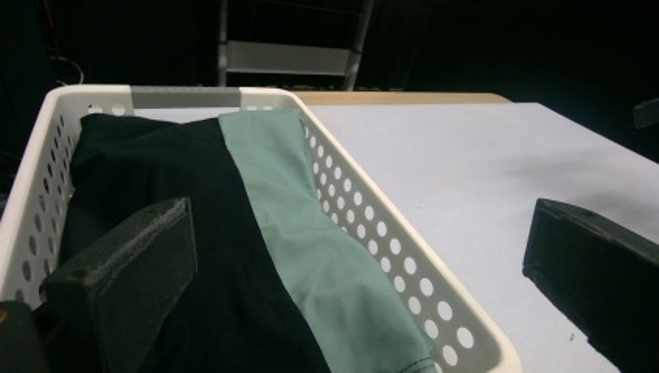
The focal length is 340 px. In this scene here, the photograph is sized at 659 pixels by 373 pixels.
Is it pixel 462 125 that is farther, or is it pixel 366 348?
pixel 462 125

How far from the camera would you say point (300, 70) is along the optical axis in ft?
6.159

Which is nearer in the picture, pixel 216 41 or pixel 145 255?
pixel 145 255

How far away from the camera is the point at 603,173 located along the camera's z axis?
0.492 m

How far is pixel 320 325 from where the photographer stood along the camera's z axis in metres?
0.161

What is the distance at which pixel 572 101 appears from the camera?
1.195 m

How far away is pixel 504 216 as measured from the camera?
1.145ft

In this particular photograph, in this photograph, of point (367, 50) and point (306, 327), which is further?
point (367, 50)

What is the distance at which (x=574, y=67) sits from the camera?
1.204m

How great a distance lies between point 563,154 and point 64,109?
0.613 meters

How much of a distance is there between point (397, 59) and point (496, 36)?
3.379 ft

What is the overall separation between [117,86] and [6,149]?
1216 mm

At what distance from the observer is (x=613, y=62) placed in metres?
1.069

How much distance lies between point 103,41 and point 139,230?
166.0 cm

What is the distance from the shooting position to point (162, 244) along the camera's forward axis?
0.234ft

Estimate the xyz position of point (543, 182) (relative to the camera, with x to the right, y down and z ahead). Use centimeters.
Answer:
(27.3, -0.5, 42.8)

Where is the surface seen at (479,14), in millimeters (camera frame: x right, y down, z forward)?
(663, -763, 1484)

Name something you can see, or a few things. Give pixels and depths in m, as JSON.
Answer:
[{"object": "basket wall", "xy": [373, 226], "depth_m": 0.203}, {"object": "black cloth", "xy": [156, 187], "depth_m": 0.187}]
